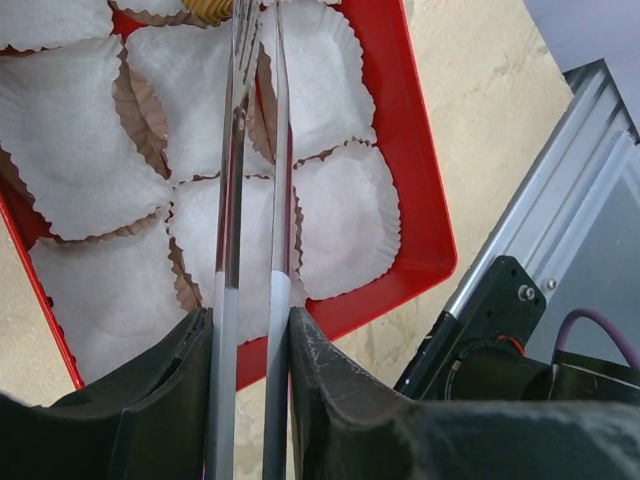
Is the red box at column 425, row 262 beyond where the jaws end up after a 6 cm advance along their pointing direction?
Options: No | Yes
Yes
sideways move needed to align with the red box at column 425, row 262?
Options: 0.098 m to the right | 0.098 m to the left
0.098 m to the right
